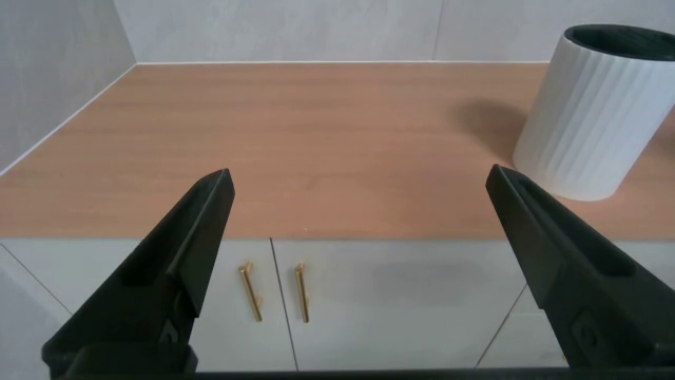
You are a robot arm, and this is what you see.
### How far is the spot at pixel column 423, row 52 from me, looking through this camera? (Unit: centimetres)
about 89.1 centimetres

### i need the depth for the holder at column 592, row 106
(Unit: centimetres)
about 42.0 centimetres

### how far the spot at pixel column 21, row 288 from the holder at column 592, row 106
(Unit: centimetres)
about 87.7 centimetres

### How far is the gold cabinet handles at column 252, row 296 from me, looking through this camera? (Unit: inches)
about 20.8 inches

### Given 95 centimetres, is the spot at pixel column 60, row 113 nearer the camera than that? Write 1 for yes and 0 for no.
1

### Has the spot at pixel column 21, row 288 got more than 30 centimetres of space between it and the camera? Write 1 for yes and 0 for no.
1

